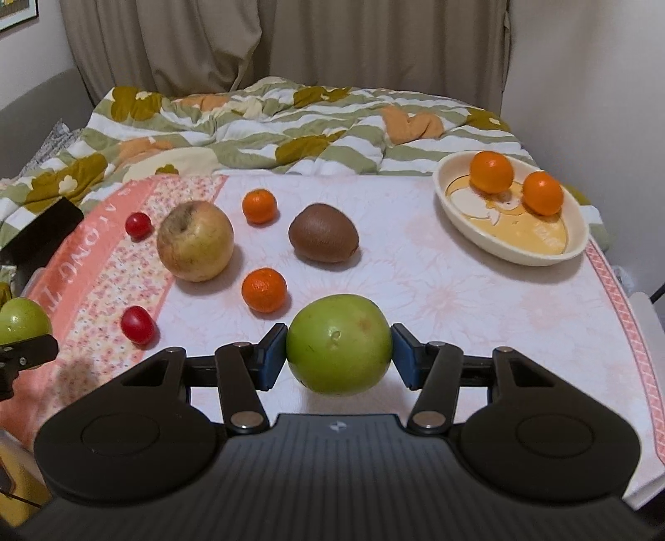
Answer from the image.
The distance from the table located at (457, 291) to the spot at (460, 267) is 0.03 m.
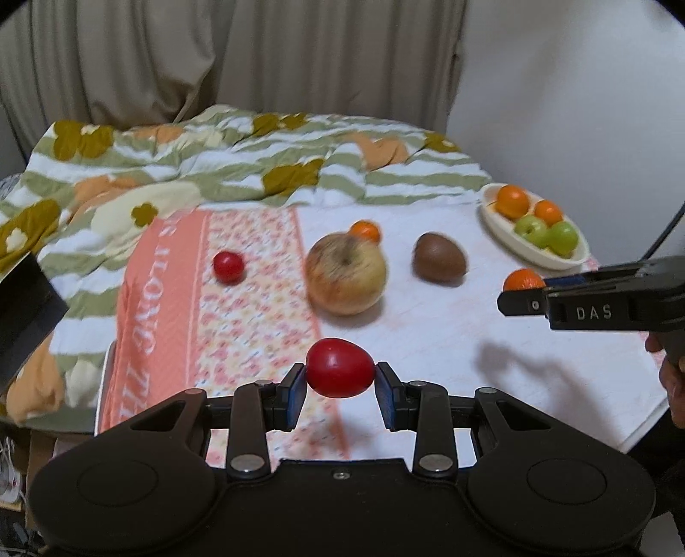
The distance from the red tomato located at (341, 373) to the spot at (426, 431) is 0.07 m.
